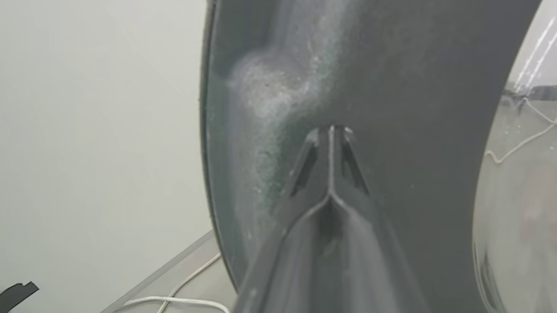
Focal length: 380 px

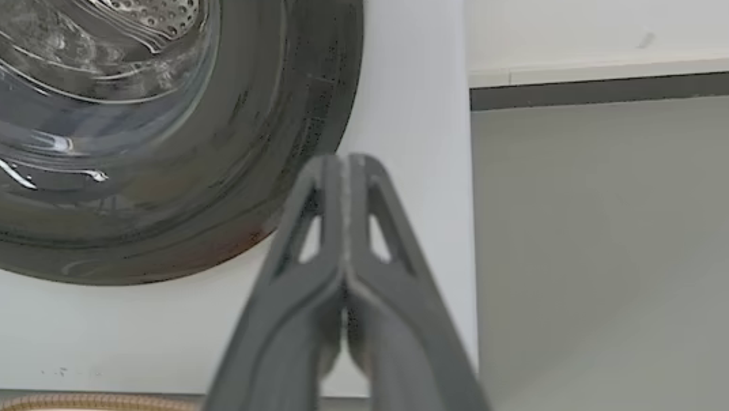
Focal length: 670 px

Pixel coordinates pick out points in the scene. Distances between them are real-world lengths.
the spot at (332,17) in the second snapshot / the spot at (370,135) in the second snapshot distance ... 120 millimeters.
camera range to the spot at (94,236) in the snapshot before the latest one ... 801 millimeters.
